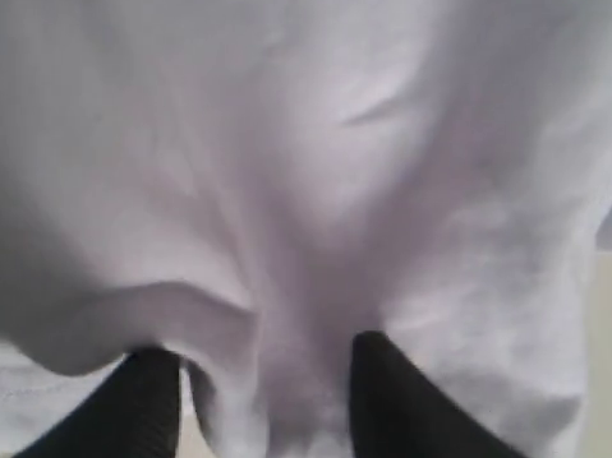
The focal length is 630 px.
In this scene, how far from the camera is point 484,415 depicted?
0.19 metres

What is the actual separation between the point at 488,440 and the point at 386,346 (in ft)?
0.10

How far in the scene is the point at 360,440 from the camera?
0.371ft

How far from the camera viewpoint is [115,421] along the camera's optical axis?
0.274 feet

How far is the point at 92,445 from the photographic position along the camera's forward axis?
0.254 ft

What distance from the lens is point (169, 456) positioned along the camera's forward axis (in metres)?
0.11

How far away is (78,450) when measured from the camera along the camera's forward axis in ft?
0.25

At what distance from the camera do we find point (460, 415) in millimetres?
91

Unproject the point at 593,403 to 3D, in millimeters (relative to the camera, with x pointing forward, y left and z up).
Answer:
(223, -96, -59)

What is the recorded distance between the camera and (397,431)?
91 mm

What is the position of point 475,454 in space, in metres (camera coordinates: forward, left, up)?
(0.080, -0.020, -0.027)

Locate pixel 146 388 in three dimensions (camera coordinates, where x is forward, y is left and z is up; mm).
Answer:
(93, 24, -24)

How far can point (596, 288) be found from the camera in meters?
0.21
